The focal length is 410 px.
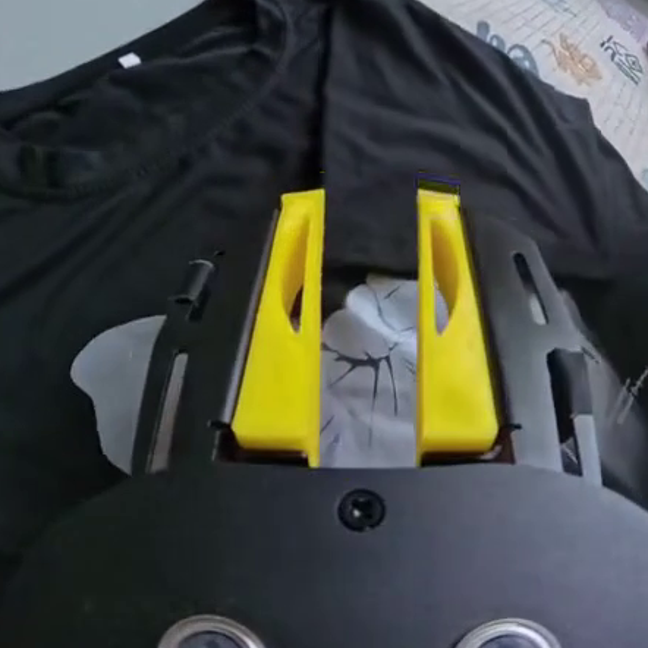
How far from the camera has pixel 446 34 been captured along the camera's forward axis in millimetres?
226

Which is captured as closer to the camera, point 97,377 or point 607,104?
point 97,377

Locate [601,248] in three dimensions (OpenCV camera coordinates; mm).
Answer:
(172, -36, 216)

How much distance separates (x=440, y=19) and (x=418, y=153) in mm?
122

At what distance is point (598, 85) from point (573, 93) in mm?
49

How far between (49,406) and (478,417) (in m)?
0.171

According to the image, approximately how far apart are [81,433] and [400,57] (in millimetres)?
275

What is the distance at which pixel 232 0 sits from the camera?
0.699 feet

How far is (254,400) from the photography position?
2.96 inches

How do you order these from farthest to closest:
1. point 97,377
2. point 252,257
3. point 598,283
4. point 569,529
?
point 598,283 > point 97,377 > point 252,257 > point 569,529

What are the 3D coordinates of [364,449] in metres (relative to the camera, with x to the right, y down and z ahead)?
(0.016, 0.054, 0.176)

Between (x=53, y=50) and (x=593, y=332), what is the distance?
37.8cm

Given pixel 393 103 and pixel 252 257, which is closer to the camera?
pixel 252 257

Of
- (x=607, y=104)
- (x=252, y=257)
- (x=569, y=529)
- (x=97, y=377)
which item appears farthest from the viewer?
(x=607, y=104)

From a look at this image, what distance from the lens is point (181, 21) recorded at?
8.12 inches

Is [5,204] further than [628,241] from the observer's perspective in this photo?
No

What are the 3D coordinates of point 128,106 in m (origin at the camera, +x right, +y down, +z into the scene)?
(-0.111, -0.109, 0.188)

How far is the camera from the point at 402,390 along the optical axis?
0.184 meters

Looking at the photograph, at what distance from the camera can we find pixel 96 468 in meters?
0.159

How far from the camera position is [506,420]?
0.221 feet

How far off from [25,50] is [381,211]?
0.261 m

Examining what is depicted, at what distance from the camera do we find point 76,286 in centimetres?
17.0

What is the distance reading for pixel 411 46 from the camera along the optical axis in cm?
22.3
